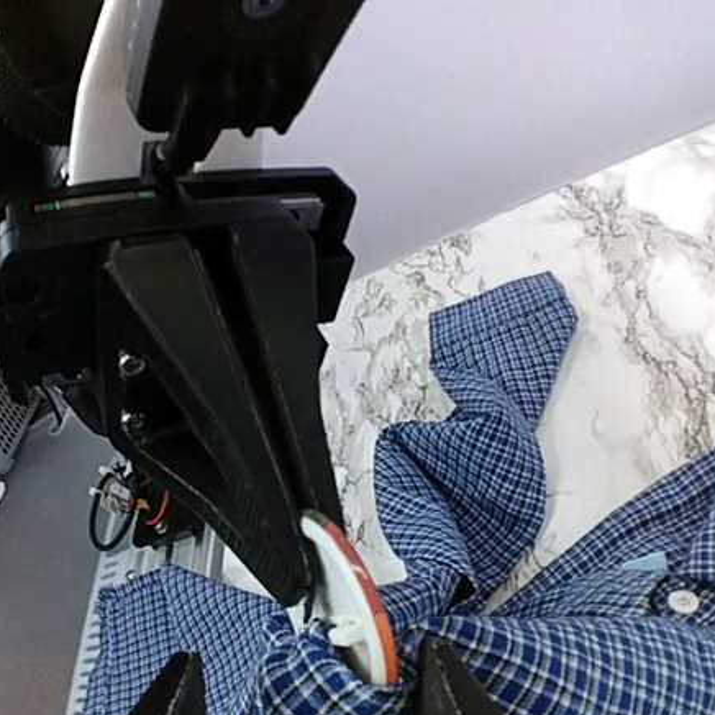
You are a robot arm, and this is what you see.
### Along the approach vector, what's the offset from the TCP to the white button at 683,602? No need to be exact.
2 inches

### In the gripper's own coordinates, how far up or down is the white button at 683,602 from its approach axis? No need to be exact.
down: 2 inches

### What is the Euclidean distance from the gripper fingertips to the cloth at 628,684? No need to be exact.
3 inches

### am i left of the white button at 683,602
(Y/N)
Y

